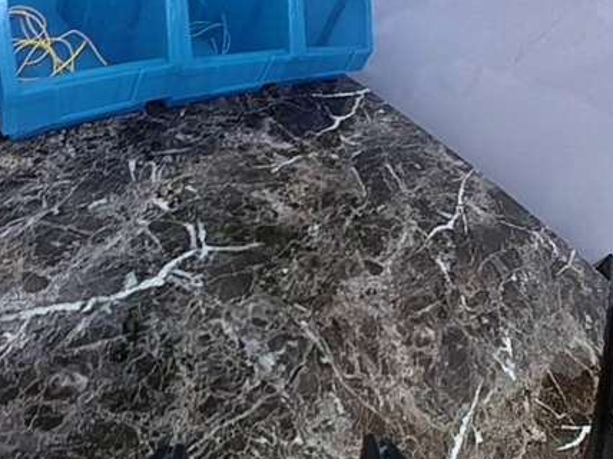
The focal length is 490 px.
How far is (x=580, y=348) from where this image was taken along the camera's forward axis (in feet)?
1.389

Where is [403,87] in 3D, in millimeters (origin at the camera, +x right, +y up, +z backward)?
(142, 203, -684)

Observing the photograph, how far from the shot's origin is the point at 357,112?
57.1 cm

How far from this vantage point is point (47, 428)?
20.3 cm

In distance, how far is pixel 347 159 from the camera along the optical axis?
484 mm

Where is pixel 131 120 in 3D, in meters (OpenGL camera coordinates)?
(-0.148, 0.092, -0.391)

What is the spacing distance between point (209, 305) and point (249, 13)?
0.338 metres

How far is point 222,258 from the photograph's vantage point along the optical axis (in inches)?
12.93

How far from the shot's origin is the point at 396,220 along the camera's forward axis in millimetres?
443

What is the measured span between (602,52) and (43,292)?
63.8cm

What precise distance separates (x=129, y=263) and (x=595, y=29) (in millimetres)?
584

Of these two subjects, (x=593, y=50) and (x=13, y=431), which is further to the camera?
(x=593, y=50)

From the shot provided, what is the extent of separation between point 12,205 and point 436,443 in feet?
1.038

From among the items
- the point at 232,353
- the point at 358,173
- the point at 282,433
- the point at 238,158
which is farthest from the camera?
the point at 358,173

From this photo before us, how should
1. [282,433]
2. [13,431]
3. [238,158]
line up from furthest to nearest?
1. [238,158]
2. [282,433]
3. [13,431]

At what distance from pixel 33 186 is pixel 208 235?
128mm

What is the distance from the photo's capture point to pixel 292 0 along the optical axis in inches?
18.09

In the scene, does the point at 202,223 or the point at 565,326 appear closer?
the point at 202,223

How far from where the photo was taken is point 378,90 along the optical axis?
0.705m

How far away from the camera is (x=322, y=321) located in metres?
0.326

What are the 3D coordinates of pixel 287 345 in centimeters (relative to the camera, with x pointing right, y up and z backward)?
(-1.1, -7.2, -30.1)

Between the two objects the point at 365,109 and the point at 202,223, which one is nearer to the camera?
the point at 202,223

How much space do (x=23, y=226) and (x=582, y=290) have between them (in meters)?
0.547
